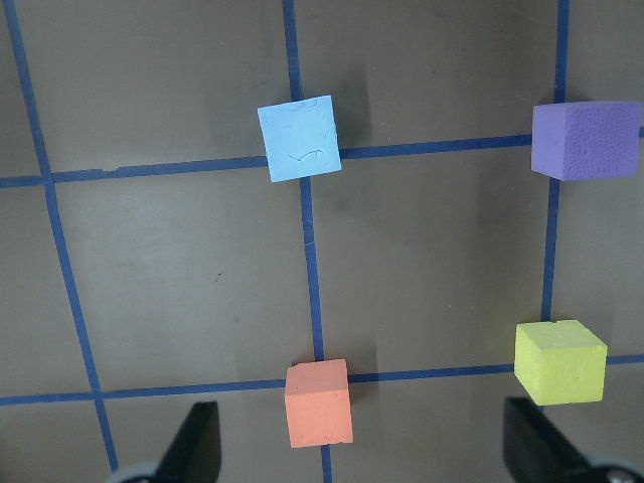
<question>Determine the left-right offset of the blue block from the fingertips. Give it in cm. A rough figure will do. Positive means right.</question>
<answer>-3</answer>
<question>How far forward until the jaws are level with the blue block in cm? A rough figure will do.</question>
<answer>23</answer>
<question>how much up/down does the arm need to go, in the gripper frame, to face the blue block straight on
Give it in cm. A rough figure will do. Use signs: + is down.</question>
<answer>-12</answer>
